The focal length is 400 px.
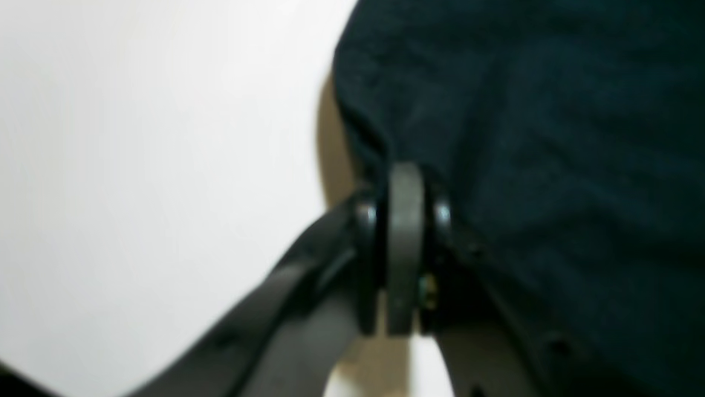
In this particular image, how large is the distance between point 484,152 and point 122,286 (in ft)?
0.429

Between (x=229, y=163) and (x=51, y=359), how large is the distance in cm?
8.6

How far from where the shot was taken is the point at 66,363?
5.41 inches

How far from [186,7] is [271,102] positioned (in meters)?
0.048

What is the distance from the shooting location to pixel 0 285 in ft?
0.471

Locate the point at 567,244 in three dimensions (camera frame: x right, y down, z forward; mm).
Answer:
(77, 17, 137)

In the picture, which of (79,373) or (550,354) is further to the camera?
(79,373)

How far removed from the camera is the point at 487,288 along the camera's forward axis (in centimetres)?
7.4

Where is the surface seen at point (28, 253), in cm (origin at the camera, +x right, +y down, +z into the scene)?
(-10.8, 1.9, 14.4)

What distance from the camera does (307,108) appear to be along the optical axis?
14.4 centimetres

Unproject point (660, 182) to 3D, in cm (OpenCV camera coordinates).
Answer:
(11.6, -0.6, 14.0)

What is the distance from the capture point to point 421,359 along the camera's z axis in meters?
0.129

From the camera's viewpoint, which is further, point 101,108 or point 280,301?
point 101,108

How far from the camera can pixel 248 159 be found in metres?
0.143

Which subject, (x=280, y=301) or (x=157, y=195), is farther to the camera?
(x=157, y=195)

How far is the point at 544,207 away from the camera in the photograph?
0.454 feet

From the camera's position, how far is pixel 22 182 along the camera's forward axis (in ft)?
0.487

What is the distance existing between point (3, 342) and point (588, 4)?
239mm

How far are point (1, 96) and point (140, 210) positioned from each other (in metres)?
0.065

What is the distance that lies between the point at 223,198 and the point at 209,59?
1.95 inches

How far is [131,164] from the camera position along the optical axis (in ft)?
0.482
